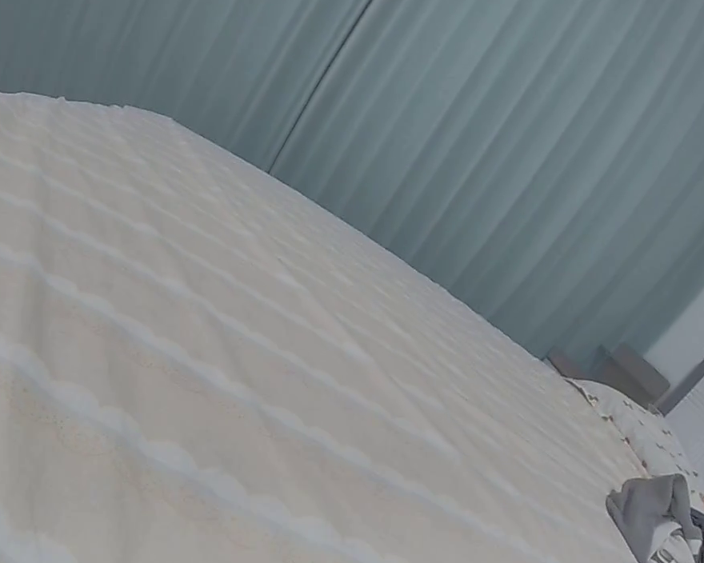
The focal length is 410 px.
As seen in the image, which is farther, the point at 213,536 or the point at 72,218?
the point at 72,218

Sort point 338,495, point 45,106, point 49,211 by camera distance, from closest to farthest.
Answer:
point 338,495
point 49,211
point 45,106

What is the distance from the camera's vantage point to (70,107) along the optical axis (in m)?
0.661

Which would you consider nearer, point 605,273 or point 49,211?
point 49,211

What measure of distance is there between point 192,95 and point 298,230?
1019mm

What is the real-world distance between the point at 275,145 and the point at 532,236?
1.007 meters

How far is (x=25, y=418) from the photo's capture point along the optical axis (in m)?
0.137

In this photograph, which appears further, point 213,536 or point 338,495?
point 338,495

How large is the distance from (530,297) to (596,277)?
301mm

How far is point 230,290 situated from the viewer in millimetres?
370

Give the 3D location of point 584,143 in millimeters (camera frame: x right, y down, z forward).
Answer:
(872, -537, 1501)

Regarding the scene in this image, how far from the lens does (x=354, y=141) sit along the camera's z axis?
1.496m

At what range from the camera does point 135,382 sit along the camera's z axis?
0.658 feet

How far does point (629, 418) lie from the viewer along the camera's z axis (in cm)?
114.1

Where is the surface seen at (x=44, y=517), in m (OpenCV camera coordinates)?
(-0.112, 0.084, 0.108)

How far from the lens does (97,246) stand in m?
0.298

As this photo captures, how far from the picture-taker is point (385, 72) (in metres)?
1.437

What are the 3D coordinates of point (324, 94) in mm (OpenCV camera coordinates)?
(-79, -660, 1449)

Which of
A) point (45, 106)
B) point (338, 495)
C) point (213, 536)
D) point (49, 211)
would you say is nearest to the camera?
point (213, 536)

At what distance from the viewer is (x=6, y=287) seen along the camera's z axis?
0.194 metres

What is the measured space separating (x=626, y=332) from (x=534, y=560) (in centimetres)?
180.3

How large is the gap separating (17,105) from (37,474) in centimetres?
65.6

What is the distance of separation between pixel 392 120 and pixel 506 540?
1.413 m
